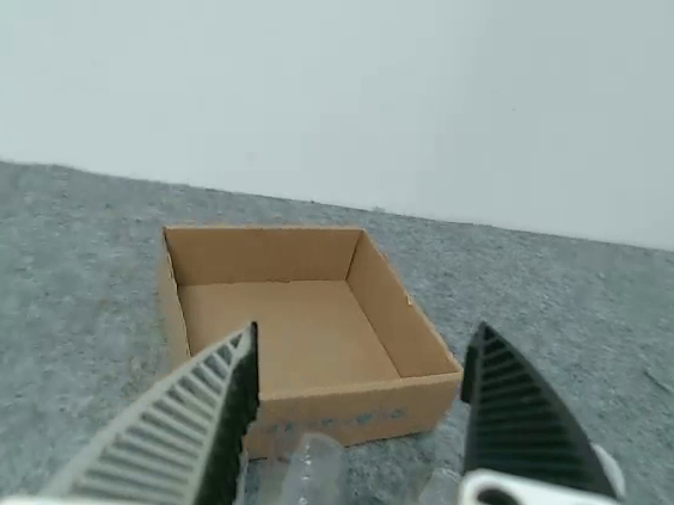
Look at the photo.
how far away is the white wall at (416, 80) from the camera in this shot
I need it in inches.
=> 19.8 in
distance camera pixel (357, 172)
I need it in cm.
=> 55.1 cm
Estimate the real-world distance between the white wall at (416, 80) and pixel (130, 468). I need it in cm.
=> 47.6 cm
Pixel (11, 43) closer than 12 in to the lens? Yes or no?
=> No
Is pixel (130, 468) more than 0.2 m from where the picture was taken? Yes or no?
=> No
